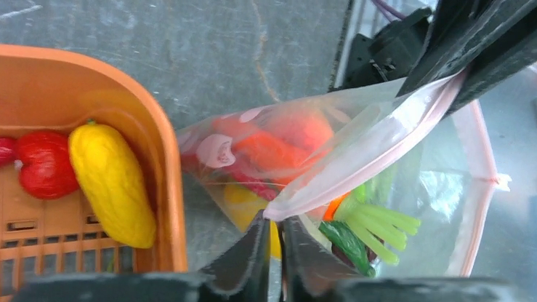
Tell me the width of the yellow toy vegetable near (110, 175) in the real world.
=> Roughly 2.0 inches
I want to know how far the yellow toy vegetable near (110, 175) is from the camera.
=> Roughly 10.2 inches
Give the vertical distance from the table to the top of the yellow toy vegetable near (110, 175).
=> Roughly 4.0 inches
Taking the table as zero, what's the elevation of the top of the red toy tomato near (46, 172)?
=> Roughly 3.2 inches
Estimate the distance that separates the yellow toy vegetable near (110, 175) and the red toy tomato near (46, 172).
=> Roughly 2.0 inches
